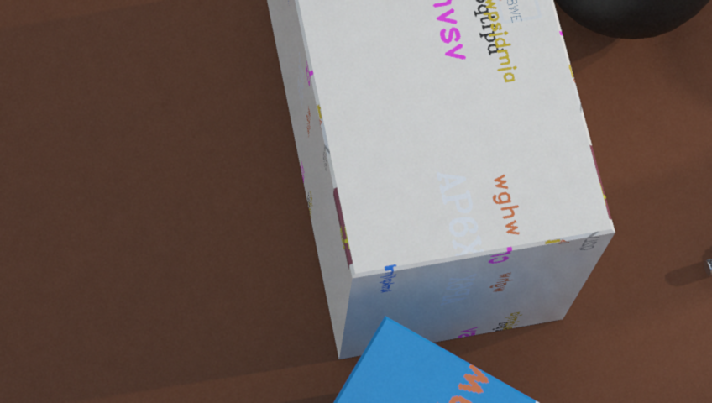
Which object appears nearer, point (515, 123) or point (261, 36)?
point (515, 123)

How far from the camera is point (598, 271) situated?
1.540 feet

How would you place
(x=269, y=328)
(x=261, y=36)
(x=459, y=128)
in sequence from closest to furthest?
1. (x=459, y=128)
2. (x=269, y=328)
3. (x=261, y=36)

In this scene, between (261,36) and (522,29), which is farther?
(261,36)

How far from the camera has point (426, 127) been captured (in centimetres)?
40.0

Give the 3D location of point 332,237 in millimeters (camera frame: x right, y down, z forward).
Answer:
(-6, 9, 418)

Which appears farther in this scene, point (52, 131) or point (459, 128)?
point (52, 131)

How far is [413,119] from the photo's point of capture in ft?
1.313

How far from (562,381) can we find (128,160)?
0.458 feet

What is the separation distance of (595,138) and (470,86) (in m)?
0.091

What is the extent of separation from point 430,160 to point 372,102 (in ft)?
0.068

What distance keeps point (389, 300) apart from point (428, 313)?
2.3 cm

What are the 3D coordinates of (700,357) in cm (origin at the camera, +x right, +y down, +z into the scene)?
(9.8, 4.4, 46.2)

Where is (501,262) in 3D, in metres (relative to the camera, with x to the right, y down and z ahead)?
(0.036, 0.015, 0.398)

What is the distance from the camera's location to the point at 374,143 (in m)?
0.398

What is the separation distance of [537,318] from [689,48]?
0.102m

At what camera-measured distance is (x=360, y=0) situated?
0.411m

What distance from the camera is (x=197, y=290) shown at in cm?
46.1

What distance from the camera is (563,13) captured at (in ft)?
1.634

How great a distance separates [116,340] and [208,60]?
0.090 m

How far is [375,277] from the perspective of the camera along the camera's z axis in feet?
1.277

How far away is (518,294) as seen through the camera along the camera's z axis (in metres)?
0.429

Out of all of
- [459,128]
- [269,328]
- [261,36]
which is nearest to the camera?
[459,128]
